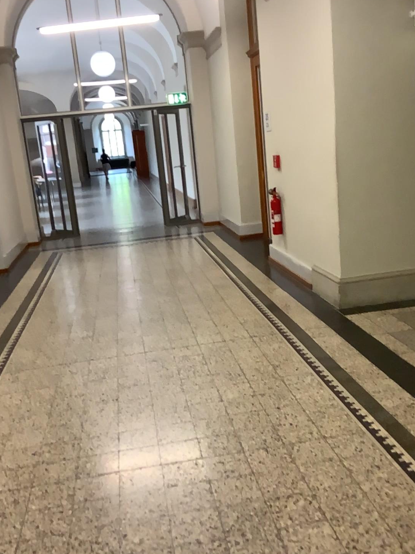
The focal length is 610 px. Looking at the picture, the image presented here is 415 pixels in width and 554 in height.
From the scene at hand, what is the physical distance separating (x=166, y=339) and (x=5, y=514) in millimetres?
2196

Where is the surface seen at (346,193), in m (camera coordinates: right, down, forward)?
(1.11, -0.67, 4.87)

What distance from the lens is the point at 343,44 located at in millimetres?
4762

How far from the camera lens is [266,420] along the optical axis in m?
3.23

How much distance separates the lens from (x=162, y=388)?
12.3ft

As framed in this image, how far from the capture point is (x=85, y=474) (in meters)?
2.84

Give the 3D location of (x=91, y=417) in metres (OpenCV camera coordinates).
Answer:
(-0.66, 0.80, 3.45)

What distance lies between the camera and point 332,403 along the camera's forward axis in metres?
3.35

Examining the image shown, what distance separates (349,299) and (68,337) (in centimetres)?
230

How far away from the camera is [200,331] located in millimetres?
4759

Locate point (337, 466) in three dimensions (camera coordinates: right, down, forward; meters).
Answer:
(0.58, 0.84, 2.72)

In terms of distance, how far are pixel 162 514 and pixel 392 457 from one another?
1.06 meters

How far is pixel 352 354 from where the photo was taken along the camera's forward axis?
4.04 m

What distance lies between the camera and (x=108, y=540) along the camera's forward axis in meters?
2.35

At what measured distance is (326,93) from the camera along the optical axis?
4820mm

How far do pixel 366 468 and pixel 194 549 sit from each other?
0.87 m
